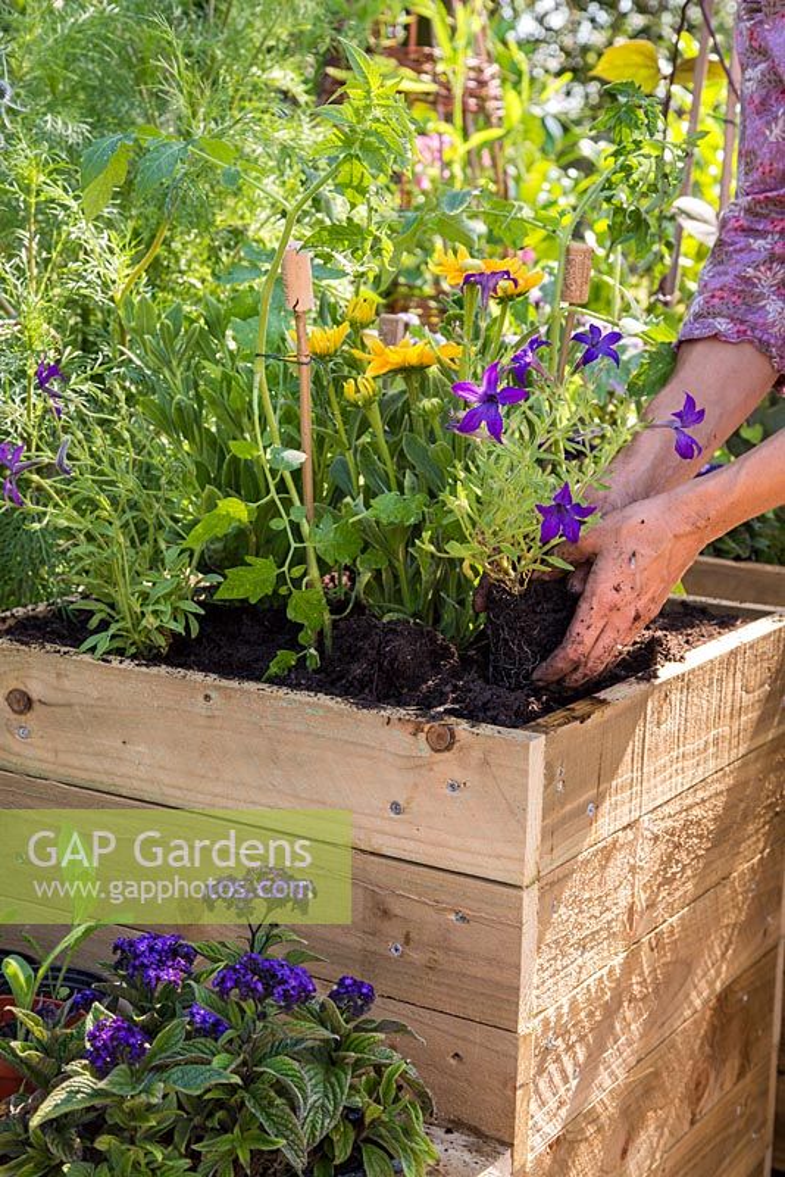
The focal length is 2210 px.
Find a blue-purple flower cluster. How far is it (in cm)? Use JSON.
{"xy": [265, 982], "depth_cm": 169.1}
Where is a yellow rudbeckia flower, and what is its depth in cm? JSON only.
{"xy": [403, 355], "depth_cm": 189.6}
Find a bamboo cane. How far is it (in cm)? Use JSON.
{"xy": [299, 309], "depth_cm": 186.7}
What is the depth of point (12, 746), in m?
1.984
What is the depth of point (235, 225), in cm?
246.2
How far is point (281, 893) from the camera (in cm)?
186.4
